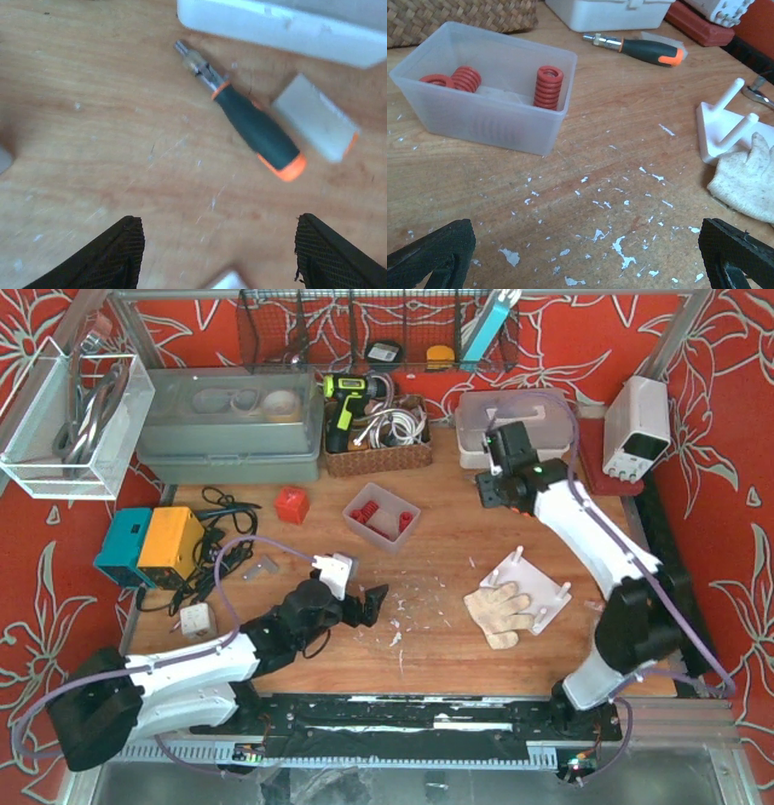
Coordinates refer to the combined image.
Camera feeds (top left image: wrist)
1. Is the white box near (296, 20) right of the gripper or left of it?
Right.
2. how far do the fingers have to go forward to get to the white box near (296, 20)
About 8in.
